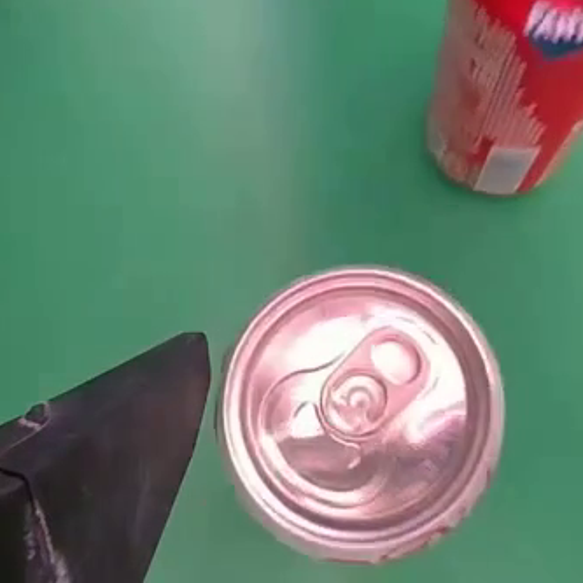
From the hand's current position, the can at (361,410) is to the left.
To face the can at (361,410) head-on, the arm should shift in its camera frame down.
